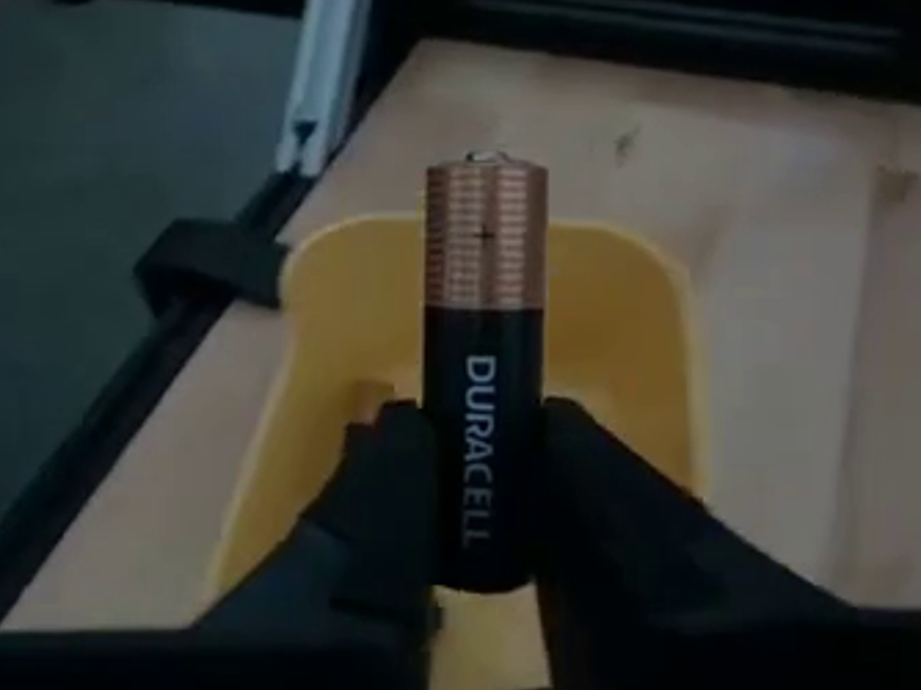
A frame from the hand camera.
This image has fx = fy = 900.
Would a finger opening of 3 centimetres be too small for the Duracell battery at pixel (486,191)? True or false?
Answer: false
Against the Duracell battery as a reference, what is the depth of the yellow bin at pixel (621,343) relative to the camera? Answer farther or closer.
Answer: farther
Measured from the yellow bin at pixel (621,343), is the Duracell battery up or down in the camera frame?
Answer: up
Would the yellow bin at pixel (621,343) have to shift to the right or to the left to be centred horizontally in the shot?
Answer: left
